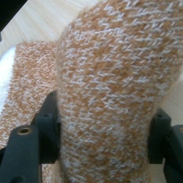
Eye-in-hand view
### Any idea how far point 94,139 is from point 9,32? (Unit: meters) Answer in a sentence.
The segment joining point 94,139 and point 9,32 has a length of 0.308 m.

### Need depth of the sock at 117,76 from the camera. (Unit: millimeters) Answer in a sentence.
From the lens, the sock at 117,76 is about 61 mm away.

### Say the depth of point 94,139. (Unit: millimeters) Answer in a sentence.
The estimated depth of point 94,139 from the camera is 65 mm.

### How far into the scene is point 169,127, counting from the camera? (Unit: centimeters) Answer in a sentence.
From where the picture was taken, point 169,127 is about 7.1 cm away.

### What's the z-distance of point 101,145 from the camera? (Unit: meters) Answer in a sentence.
The estimated depth of point 101,145 from the camera is 0.066 m.

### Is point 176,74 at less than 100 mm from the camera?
yes

